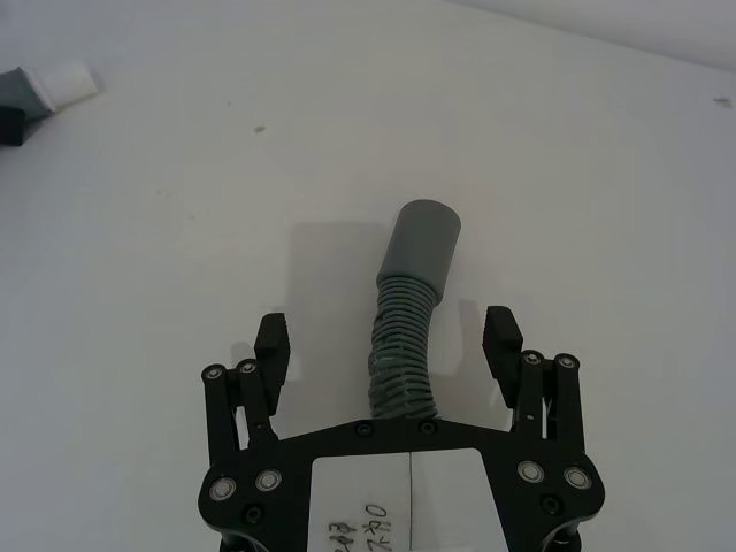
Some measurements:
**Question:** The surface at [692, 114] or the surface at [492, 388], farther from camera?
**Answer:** the surface at [692, 114]

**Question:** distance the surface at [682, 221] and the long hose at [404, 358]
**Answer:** roughly 153 mm

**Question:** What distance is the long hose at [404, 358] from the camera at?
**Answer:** roughly 155 mm

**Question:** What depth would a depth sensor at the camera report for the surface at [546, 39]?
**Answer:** roughly 262 mm

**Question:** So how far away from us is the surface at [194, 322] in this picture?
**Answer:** roughly 183 mm

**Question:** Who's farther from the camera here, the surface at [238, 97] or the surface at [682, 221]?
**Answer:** the surface at [238, 97]

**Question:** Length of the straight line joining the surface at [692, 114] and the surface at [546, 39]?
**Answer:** roughly 89 mm

